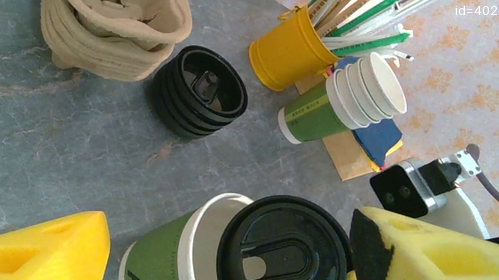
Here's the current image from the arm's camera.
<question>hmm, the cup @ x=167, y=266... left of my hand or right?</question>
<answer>left</answer>
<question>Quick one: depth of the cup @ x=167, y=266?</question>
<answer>22.0 centimetres</answer>
